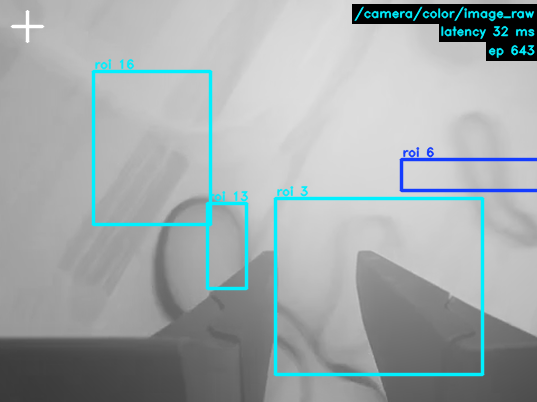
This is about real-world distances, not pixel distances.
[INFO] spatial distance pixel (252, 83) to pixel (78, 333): 133 millimetres.
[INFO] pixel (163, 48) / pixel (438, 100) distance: 135 millimetres.
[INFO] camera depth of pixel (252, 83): 171 millimetres.
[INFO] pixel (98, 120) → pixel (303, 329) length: 130 millimetres.
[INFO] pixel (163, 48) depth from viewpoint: 170 millimetres.
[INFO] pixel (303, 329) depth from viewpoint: 159 millimetres.
